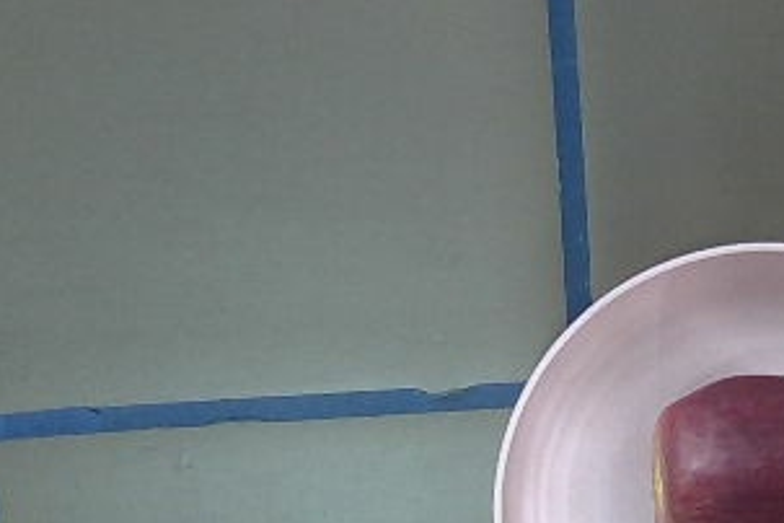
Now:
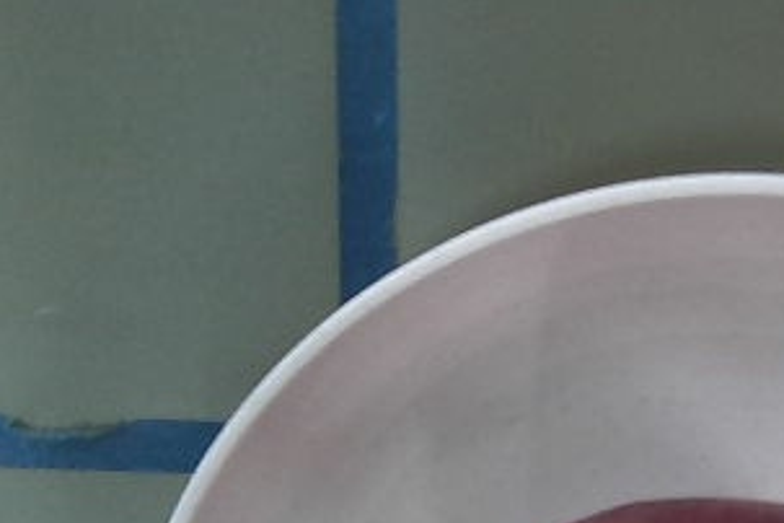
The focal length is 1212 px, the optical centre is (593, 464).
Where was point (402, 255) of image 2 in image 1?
[594, 297]
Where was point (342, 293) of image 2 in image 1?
[568, 317]
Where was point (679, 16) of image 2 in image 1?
[709, 183]
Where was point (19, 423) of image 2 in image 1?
[421, 391]
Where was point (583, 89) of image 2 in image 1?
[669, 217]
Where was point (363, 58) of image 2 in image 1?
[572, 213]
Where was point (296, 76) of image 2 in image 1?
[543, 223]
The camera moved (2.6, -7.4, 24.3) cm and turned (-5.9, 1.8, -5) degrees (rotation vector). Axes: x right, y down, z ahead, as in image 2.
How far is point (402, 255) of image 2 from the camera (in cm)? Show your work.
Match in image 1: (594, 297)
Lens distortion: small
With the camera's turn undone = (594, 297) rotated by (5.9, -1.8, 5) degrees = (576, 167)
Disparity in x = 576 - 402 = 174 px
Pixels from centre = 576 - 593 = -17 px
Depth = (focal length * move right - pixels from centre * move ahead) / disparity = (1212 * 2.6 - (-17) * 24.3) / 174 = (3151.2 - (-413.1)) / 174 = 3564.3 / 174 = 20.5 cm
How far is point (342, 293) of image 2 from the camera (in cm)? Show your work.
Match in image 1: (568, 317)
Lens distortion: small
With the camera's turn undone = (568, 317) rotated by (5.9, -1.8, 5) degrees = (548, 185)
Disparity in x = 548 - 342 = 206 px
Pixels from centre = 548 - 593 = -45 px
Depth = (focal length * move right - pixels from centre * move ahead) / disparity = (1212 * 2.6 - (-45) * 24.3) / 206 = (3151.2 - (-1093.5)) / 206 = 4244.7 / 206 = 20.6 cm
